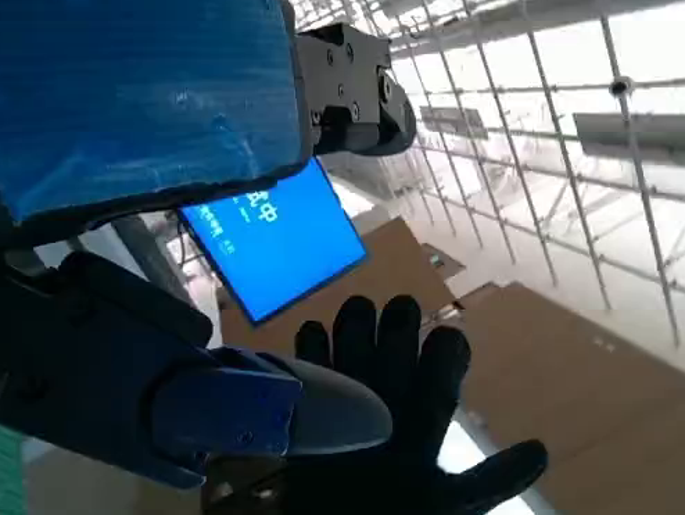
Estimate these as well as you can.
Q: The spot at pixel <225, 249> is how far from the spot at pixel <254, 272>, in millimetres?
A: That's roughly 91 millimetres.
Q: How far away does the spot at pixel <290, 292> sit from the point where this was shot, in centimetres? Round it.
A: 133 centimetres or so.
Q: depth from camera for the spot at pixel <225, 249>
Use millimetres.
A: It's about 1256 millimetres away.
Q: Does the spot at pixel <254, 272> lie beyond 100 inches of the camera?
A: No
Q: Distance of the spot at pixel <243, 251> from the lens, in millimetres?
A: Around 1271 millimetres.
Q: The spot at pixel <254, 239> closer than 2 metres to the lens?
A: Yes
